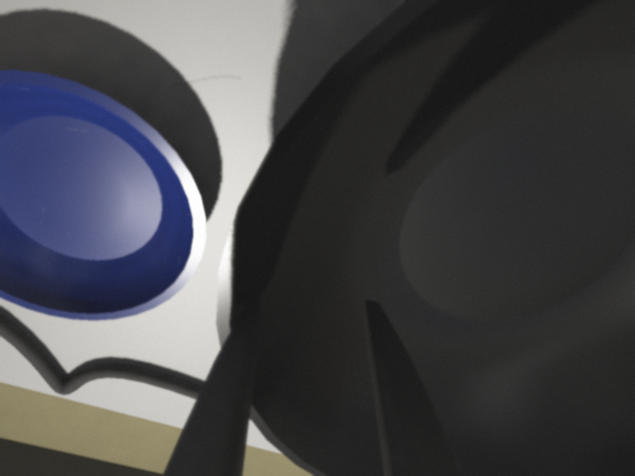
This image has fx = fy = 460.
What depth would a depth sensor at the camera report for the bowl located at [455, 239]? Give it in inches. A rough figure will do.
Answer: around 6 inches
How far away from the fingertips is the bowl located at [89, 204]? Give it in inches. A rough figure will do.
Answer: around 3 inches
Measure how far the surface at [288, 338] is from the gripper's fingertips. Give it in inches. A rough figure will do.
Answer: around 1 inch
Going 2.9 inches along the direction the fingers point: short of the surface at [84, 195] still? True or false?
Answer: false
you're the gripper. is the surface at [300, 15] less than 4.7 inches from your fingertips? True or false?
Answer: true
In the left-right direction, how far is the surface at [84, 195] from the fingers? Give it in inches. A rough figure will do.
Answer: 3 inches left
Horizontal alignment with the bowl located at [455, 239] requires moving which way, left or right?
Answer: right
